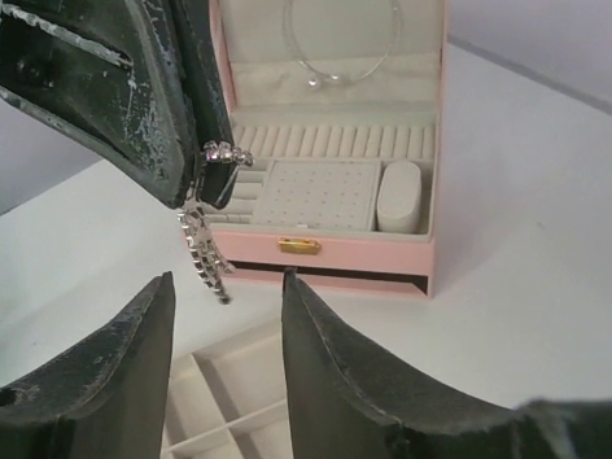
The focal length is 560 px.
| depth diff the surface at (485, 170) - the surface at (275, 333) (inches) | 4.5 |
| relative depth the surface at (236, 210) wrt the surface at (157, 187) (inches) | 16.1 |
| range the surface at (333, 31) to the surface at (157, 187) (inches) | 19.2 |
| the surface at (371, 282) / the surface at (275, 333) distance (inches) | 4.0 |
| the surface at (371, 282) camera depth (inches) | 21.2 |
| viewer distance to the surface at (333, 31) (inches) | 22.4 |
